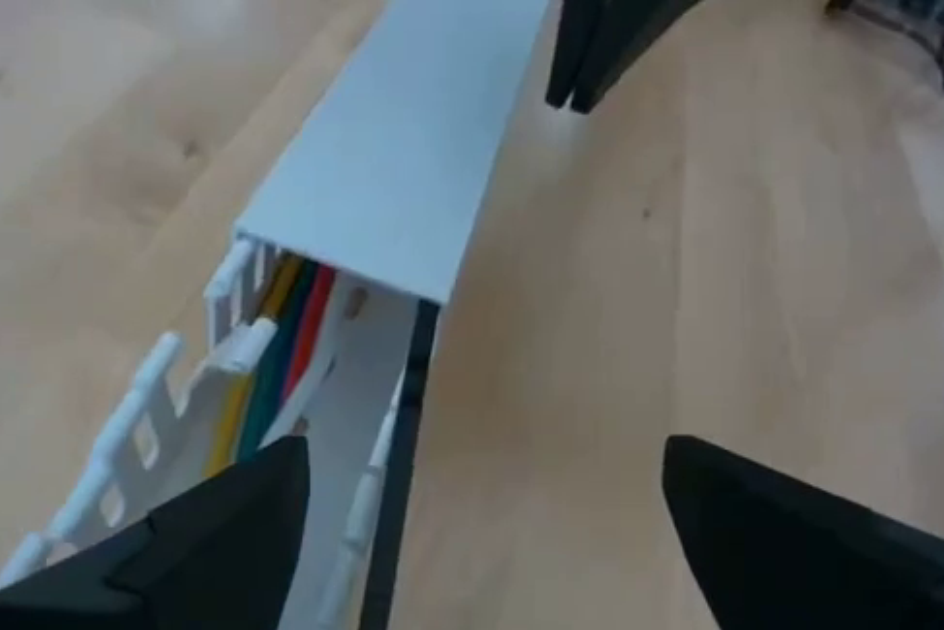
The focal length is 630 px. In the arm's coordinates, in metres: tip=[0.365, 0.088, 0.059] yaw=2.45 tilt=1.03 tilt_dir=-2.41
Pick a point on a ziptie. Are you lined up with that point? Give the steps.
Ziptie: at (394, 483)
Where the gripper would land, going straight down: (428, 571)
Offset right in the image ≈ -0.016 m
Offset up in the image ≈ -0.001 m
Image right, in the arm's axes = (cos(yaw), sin(yaw)) = (cos(2.45), sin(2.45)) = (-0.770, 0.638)
Image up, in the arm's axes = (-sin(yaw), cos(yaw)) = (-0.638, -0.770)
Move = offset right × image right + offset up × image up = -0.016 × (-0.770, 0.638) + (-0.001) × (-0.638, -0.770) = (0.013, -0.009) m
New position = tip + move = (0.365, 0.088) + (0.013, -0.009) = (0.378, 0.079) m
Distance to move = √(0.013² + (-0.009)²) = 0.016 m
Lined up (within 0.02 m)? 0.016 < 0.02, so yes
